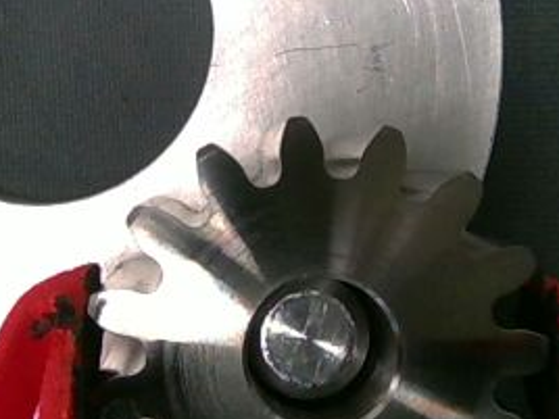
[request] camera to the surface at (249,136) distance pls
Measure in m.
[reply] 0.117 metres
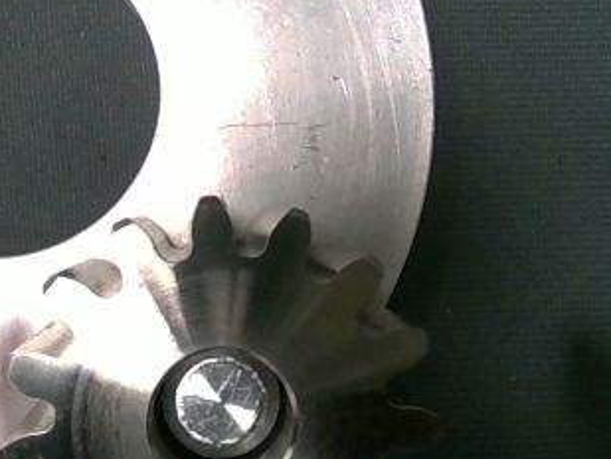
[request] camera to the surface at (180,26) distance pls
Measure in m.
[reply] 0.115 metres
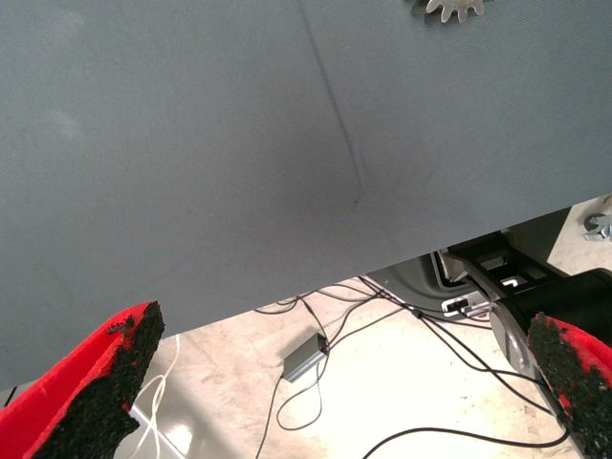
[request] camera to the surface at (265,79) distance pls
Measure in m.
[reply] 0.237 metres
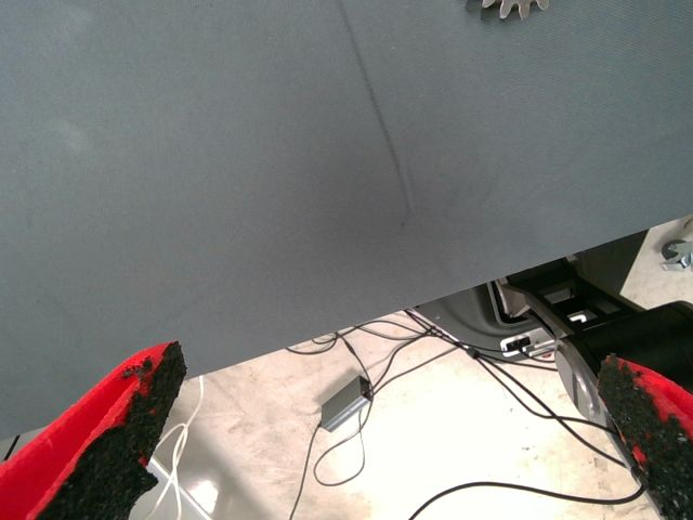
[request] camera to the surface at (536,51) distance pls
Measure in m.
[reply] 0.234 metres
